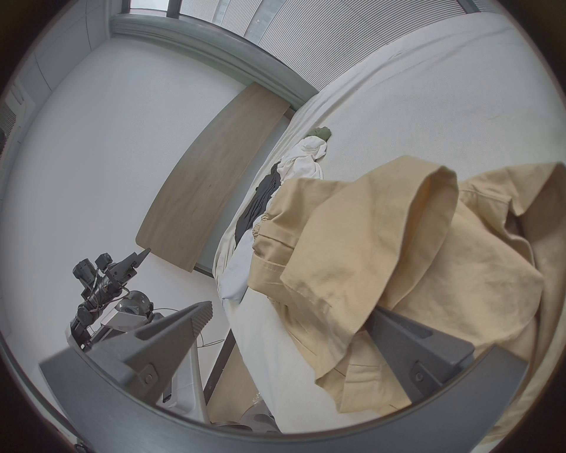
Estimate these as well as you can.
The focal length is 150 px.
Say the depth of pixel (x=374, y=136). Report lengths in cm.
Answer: 23.4
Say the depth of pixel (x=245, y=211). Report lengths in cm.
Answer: 58.8
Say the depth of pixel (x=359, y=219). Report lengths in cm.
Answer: 9.6
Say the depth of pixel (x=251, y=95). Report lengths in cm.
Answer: 98.0
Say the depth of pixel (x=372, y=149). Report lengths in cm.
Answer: 22.7
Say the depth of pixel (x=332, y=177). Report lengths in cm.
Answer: 29.6
